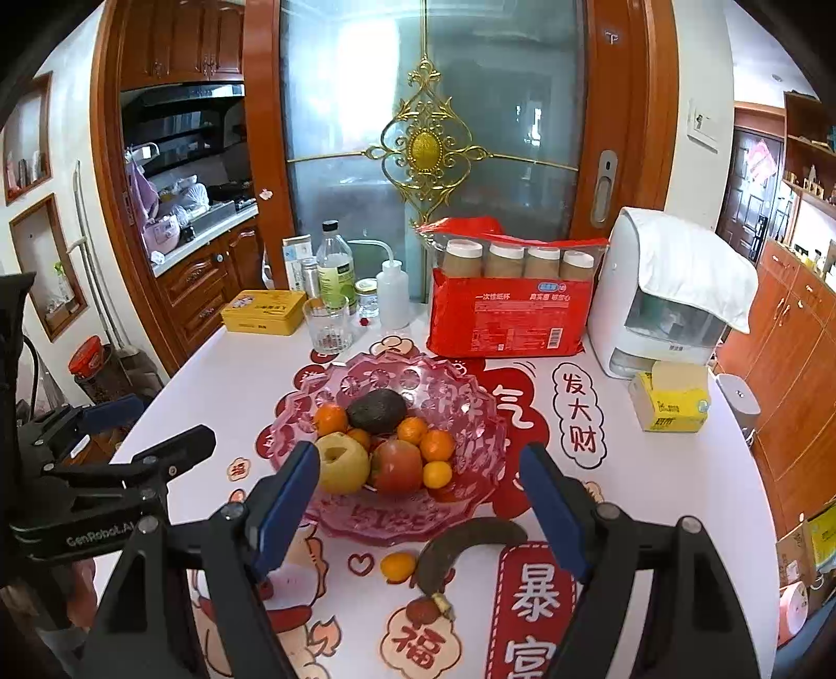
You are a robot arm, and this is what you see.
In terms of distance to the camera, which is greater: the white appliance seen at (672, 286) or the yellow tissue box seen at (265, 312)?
the yellow tissue box
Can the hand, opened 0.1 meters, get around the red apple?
yep
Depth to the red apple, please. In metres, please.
0.329 meters
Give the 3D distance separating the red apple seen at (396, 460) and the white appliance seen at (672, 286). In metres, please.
0.446 meters
